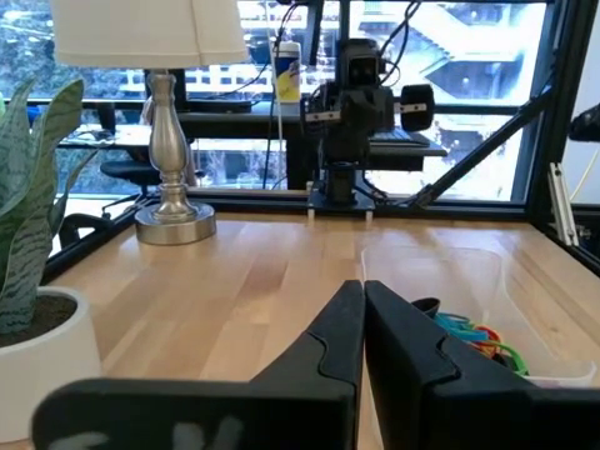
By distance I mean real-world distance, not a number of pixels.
[request] How far from pixel (285,214) is pixel (234,226)?
[reply] The distance is about 11.2cm.
[request] Which is closest to the camera between pixel (359,238) and pixel (518,263)?
[reply] Pixel (518,263) is the nearer one.
[request] Is pixel (18,104) nearer the camera than pixel (205,218), or is it the reverse?
[reply] Pixel (18,104) is closer.
[request] Guess how far pixel (234,226) is from the lens.
[reply] Its depth is about 70.2cm.
[request] I'd like the distance from the camera to pixel (285,214).
[reply] Around 77.0cm.
[request] Say how far pixel (518,263) is from pixel (205,218).
[reply] It's about 47.6cm.
[request] Straight-line distance, pixel (223,224) to pixel (18,104)?
[reply] Best guess: 44.2cm.
